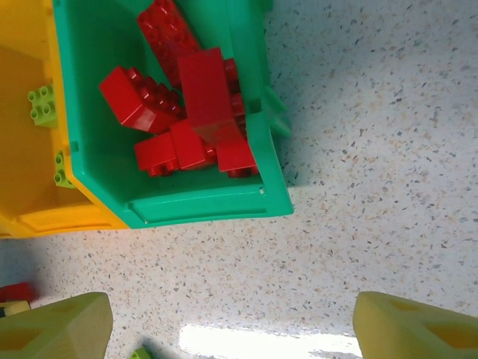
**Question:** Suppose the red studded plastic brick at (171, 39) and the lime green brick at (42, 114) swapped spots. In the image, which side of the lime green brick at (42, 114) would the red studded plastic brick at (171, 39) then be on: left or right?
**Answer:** left

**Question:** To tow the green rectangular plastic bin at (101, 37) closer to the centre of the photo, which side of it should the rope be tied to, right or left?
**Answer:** right

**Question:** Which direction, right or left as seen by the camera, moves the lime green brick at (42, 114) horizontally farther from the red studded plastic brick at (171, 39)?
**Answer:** left

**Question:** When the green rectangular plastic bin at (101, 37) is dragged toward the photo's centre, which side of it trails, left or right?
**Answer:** left

